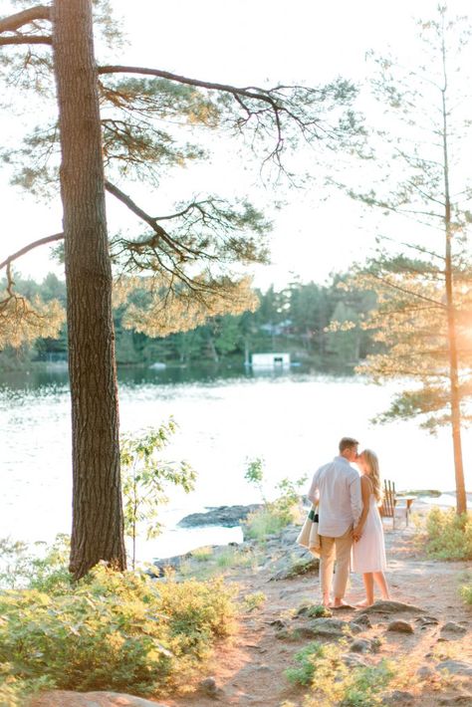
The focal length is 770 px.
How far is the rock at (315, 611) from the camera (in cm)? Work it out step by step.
Endpoints: (296, 612), (331, 612)
Real span ≈ 28.8 cm
Apparent span = 331 - 296 = 35 px
Distance from the camera = focal length · real span / apparent span = 770 · 28.8 / 35 = 633.6 cm
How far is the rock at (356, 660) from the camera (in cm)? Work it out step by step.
Endpoints: (342, 660), (365, 660)
Real span ≈ 14.5 cm
Apparent span = 365 - 342 = 23 px
Distance from the camera = focal length · real span / apparent span = 770 · 14.5 / 23 = 485.4 cm
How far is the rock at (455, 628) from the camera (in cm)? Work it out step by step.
Endpoints: (441, 627), (466, 631)
Real span ≈ 19.9 cm
Apparent span = √((466 - 441)² + (631 - 627)²) = 25 px
Distance from the camera = focal length · real span / apparent span = 770 · 19.9 / 25 = 612.9 cm
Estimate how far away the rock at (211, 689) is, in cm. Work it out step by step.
Endpoints: (199, 689), (222, 689)
Real span ≈ 14.2 cm
Apparent span = 222 - 199 = 23 px
Distance from the camera = focal length · real span / apparent span = 770 · 14.2 / 23 = 475.4 cm
